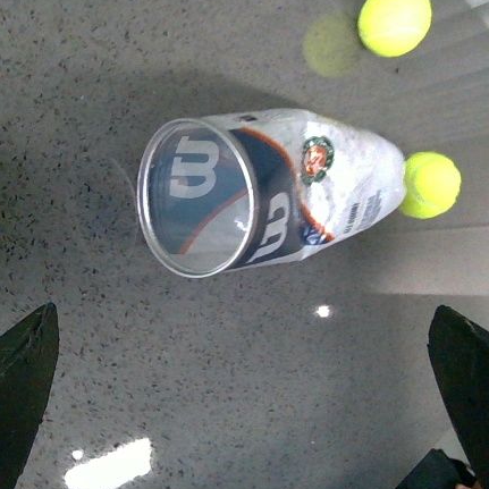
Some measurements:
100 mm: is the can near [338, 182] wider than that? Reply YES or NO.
NO
